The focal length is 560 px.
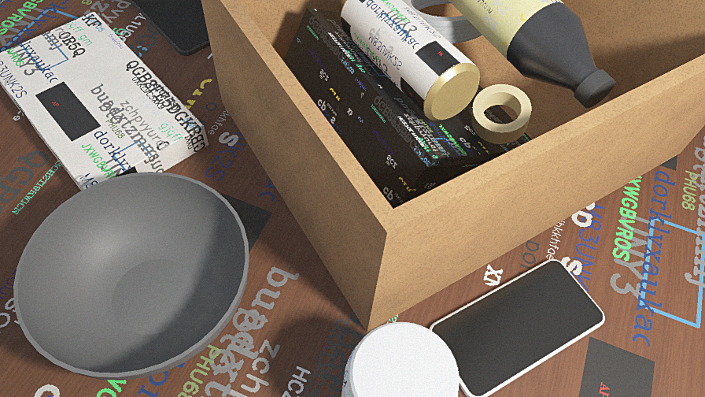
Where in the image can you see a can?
(412, 55)

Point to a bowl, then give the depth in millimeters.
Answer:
(132, 276), 494 millimeters

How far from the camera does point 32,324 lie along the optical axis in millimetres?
418

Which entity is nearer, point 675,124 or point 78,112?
point 675,124

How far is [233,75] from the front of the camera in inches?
20.35

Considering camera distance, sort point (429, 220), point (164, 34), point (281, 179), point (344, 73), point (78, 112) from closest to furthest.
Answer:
1. point (429, 220)
2. point (344, 73)
3. point (281, 179)
4. point (78, 112)
5. point (164, 34)

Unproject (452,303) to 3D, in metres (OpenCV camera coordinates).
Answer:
(0.088, 0.093, 0.499)

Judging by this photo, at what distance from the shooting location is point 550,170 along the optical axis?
1.364 ft

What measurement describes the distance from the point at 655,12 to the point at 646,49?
39 mm

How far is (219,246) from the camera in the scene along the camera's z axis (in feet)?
1.620

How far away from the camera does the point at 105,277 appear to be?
489mm

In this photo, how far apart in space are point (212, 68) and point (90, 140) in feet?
0.548

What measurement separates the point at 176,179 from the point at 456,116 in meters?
0.249

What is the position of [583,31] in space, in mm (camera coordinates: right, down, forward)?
(190, -137, 464)

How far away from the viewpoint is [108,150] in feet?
1.750

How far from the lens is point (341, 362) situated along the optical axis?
46.5 cm

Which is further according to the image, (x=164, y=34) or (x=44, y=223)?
(x=164, y=34)

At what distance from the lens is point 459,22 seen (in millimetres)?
544

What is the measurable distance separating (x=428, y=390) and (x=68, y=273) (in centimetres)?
31.3

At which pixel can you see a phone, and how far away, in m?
(517, 327), 0.481 m
